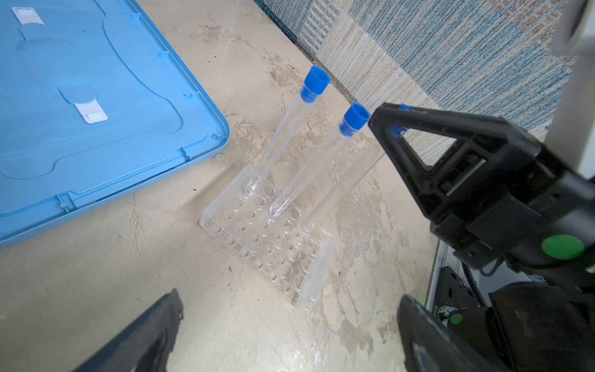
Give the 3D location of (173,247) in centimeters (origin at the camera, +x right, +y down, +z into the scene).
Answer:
(-11.9, 5.4, 20.9)

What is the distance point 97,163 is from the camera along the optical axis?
204 mm

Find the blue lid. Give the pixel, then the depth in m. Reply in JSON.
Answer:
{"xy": [87, 109], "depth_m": 0.220}

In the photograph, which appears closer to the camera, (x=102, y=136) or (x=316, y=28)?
(x=102, y=136)

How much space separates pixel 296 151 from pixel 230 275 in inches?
7.76

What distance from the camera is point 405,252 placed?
362mm

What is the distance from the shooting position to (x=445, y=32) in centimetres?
40.5

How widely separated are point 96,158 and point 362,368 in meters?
0.337

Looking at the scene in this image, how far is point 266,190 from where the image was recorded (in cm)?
28.7

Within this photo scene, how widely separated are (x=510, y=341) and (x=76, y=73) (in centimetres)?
51.6

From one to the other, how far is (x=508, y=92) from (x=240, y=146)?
18.25 inches

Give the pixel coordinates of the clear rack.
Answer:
[269,244]

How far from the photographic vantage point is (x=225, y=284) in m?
0.217

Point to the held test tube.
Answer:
(347, 188)

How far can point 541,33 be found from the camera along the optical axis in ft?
1.130

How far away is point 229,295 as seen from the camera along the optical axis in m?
0.214

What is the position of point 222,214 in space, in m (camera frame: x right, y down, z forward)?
(-0.085, 0.029, 0.245)

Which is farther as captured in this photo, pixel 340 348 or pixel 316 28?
pixel 316 28

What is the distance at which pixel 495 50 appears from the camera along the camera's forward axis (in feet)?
1.245

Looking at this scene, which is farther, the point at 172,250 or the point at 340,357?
the point at 340,357
